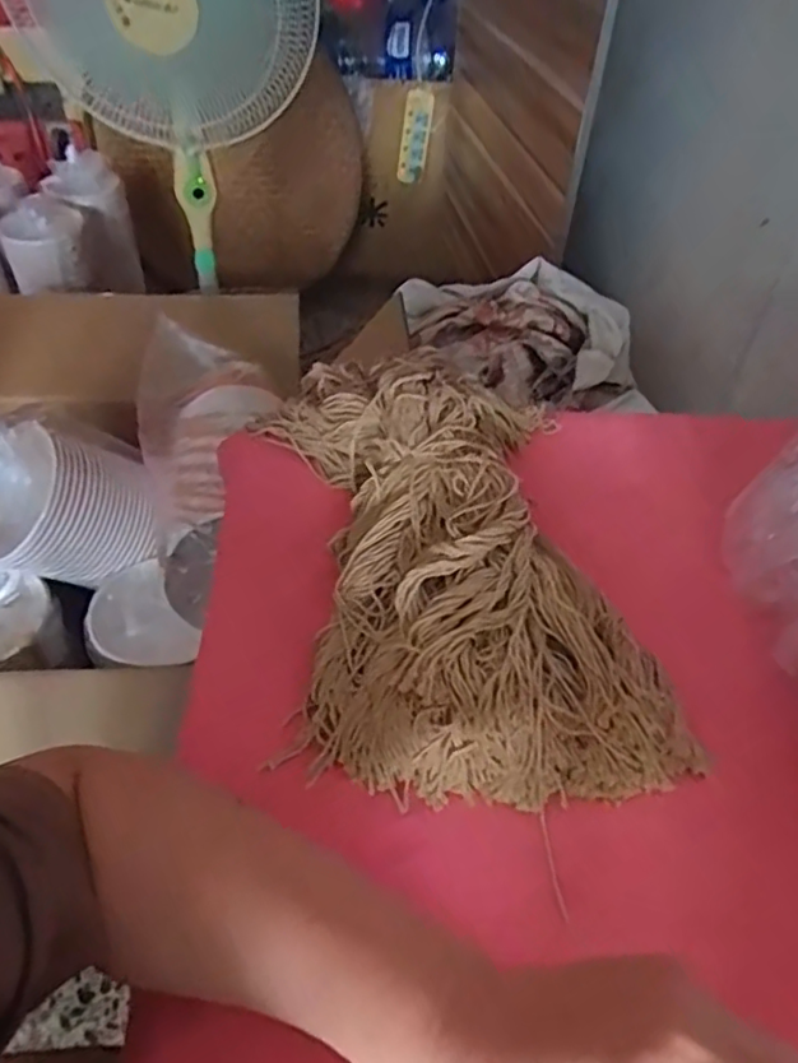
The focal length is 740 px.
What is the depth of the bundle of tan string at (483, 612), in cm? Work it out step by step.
Edge pixels: (428, 356), (431, 807)
Actual size: about 29.1 cm
Size in pixels = sqrt((431 - 428)^2 + (807 - 356)^2) = 451 px
Depth = focal length * actual size / size in pixels = 740 * 29.1 / 451 = 47.7 cm
